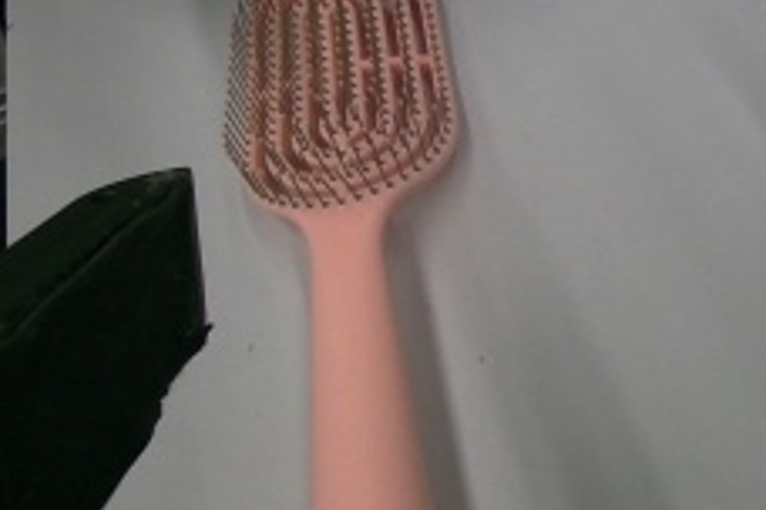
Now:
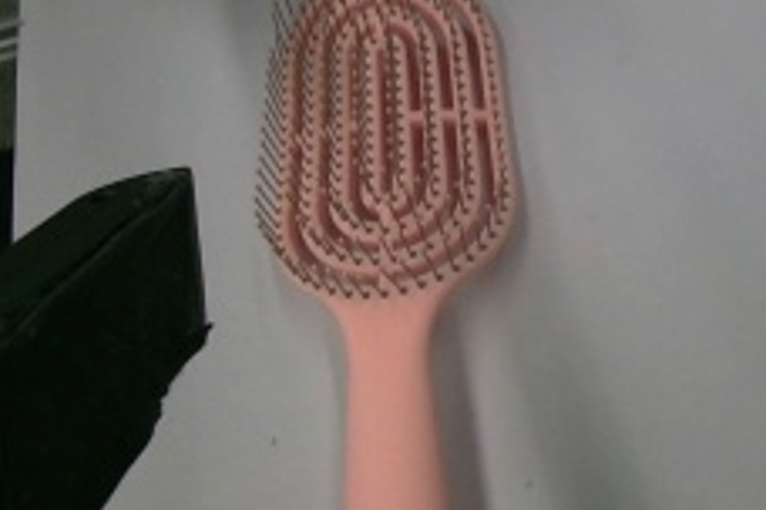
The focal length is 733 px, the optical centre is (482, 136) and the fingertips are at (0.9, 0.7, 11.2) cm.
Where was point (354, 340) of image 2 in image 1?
[316, 245]
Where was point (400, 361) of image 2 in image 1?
[358, 259]
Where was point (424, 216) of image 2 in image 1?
[376, 140]
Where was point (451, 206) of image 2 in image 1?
[400, 131]
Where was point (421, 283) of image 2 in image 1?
[374, 190]
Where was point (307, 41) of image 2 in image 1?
[267, 12]
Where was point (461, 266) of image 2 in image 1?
[410, 175]
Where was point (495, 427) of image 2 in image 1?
[449, 314]
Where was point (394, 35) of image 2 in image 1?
out of view
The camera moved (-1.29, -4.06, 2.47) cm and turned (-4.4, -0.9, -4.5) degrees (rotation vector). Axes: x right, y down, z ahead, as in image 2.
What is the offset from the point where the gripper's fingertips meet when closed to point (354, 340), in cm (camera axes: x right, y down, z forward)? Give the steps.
Match in image 1: (316, 245)
Lens distortion: small
With the camera's turn undone = (316, 245) rotated by (4.4, 0.9, 4.5) degrees = (324, 175)
Parallax in y = 175 - 340 = -165 px
Pixels from centre = 175 - 136 = 39 px
Depth = (focal length * move down - pixels from centre * move ahead) / parallax = (733 * (-4.06) - 39 * 2.47) / (-165) = (-2975.98 - 96.33) / (-165) = -3072.31 / (-165) = 18.6 cm
Right of the camera = (x - centre x) * depth / focal length = (354 - 482) * 18.6 / 733 = -3.2 cm
Down from the camera = (y - centre y) * depth / focal length = (340 - 136) * 18.6 / 733 = 5.2 cm
From the fingertips = (right, down, depth) - fingertips = (-3.2, 5.2, 18.6) - (0.9, 0.7, 11.2) = (-4.1, 4.5, 7.4) cm
Between the fingers? no
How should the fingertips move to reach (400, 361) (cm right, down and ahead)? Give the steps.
Match in image 1: (358, 259)
Lens distortion: small
With the camera's turn undone = (358, 259) rotated by (4.4, 0.9, 4.5) degrees = (364, 192)
Parallax in y = 192 - 361 = -169 px
Pixels from centre = 192 - 136 = 56 px
Depth = (focal length * move down - pixels from centre * move ahead) / parallax = (733 * (-4.06) - 56 * 2.47) / (-169) = (-2975.98 - 138.32) / (-169) = -3114.3 / (-169) = 18.4 cm
Right of the camera = (x - centre x) * depth / focal length = (400 - 482) * 18.4 / 733 = -2.1 cm
Down from the camera = (y - centre y) * depth / focal length = (361 - 136) * 18.4 / 733 = 5.6 cm
From the fingertips = (right, down, depth) - fingertips = (-2.1, 5.6, 18.4) - (0.9, 0.7, 11.2) = (-3.0, 4.9, 7.2) cm
Between the fingers? no
